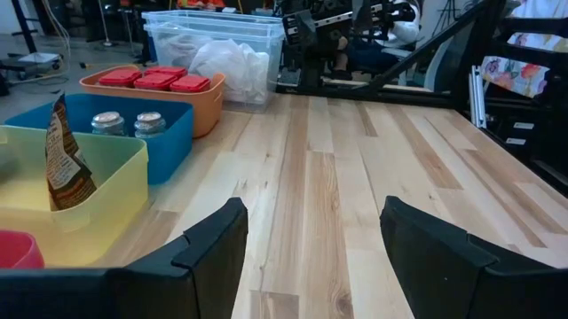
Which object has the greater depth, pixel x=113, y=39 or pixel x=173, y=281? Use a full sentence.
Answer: Out of pixel x=113, y=39 and pixel x=173, y=281, the one further from the camera is pixel x=113, y=39.
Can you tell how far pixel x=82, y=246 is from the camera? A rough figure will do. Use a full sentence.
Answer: In camera coordinates, pixel x=82, y=246 has a depth of 25 cm.
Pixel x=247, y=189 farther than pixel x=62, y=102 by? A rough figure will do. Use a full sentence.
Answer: Taking pixel x=62, y=102 as the reference, pixel x=247, y=189 is farther away by 10 cm.
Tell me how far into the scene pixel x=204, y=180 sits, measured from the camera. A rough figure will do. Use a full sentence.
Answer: The z-distance from the camera to pixel x=204, y=180 is 39 cm.
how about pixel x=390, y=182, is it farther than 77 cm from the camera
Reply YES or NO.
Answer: NO
